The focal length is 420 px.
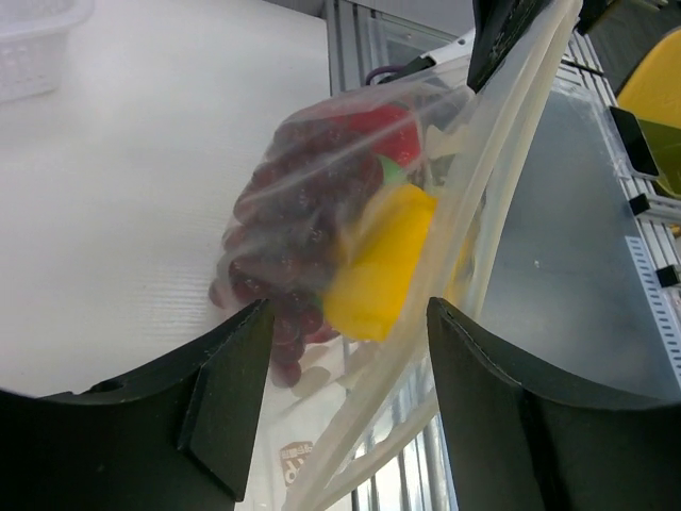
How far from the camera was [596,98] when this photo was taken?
779 mm

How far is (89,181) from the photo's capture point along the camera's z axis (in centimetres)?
37.1

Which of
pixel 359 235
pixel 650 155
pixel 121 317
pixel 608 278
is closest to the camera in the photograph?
pixel 359 235

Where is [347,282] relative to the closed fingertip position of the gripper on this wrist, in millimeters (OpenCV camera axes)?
(0, -6, 66)

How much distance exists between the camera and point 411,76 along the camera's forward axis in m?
0.36

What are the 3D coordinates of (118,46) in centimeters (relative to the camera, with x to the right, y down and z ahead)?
(-24.3, -22.4, 43.9)

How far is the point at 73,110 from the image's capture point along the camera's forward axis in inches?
15.44

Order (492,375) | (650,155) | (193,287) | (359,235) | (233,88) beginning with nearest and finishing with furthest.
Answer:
(492,375), (359,235), (193,287), (233,88), (650,155)

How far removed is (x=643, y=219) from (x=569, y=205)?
0.535 ft

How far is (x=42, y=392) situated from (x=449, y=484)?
0.35m

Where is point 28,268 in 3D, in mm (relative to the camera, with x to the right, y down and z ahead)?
(-252, 10, 326)

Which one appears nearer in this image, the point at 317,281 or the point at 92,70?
the point at 317,281

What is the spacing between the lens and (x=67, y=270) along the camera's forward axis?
336 millimetres

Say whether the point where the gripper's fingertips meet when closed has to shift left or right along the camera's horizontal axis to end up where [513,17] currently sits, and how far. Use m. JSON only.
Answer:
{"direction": "right", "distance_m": 0.049}

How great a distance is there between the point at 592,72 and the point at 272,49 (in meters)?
0.66

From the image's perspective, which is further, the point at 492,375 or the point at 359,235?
the point at 359,235

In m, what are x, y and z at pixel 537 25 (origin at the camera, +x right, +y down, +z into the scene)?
(0.057, -0.069, 0.123)

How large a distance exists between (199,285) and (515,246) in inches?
15.41

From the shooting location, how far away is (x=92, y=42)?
0.43 meters

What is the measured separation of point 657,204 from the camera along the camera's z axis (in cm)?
66.2

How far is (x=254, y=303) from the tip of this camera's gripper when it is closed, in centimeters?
3.3

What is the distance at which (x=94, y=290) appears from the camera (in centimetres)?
33.7

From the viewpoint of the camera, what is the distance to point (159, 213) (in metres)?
0.38

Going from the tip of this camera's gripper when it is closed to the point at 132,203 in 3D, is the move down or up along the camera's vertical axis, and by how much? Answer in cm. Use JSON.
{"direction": "up", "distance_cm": 6.7}

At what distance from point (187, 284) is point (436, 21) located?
1.902 feet

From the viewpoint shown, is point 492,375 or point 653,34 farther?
point 653,34

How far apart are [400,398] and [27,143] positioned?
412mm
